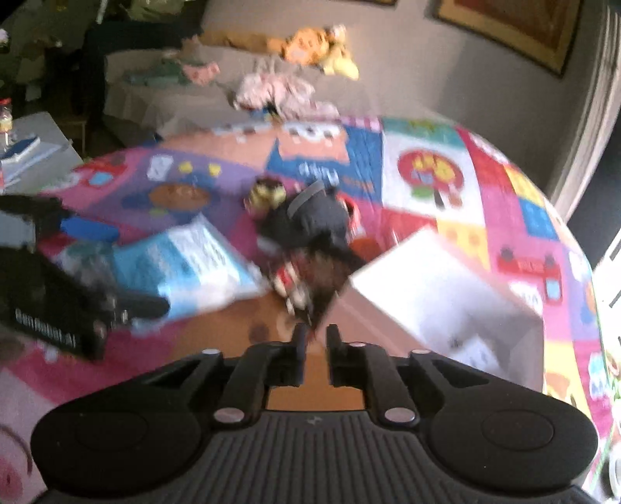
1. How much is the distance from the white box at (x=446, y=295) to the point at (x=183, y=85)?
About 157.4 cm
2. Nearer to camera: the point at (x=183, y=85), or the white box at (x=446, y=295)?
The white box at (x=446, y=295)
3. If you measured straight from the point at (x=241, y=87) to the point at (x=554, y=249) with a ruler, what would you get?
About 128.5 cm
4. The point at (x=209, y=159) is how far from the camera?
About 40.5 cm
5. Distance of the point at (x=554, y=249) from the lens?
About 41.2 cm
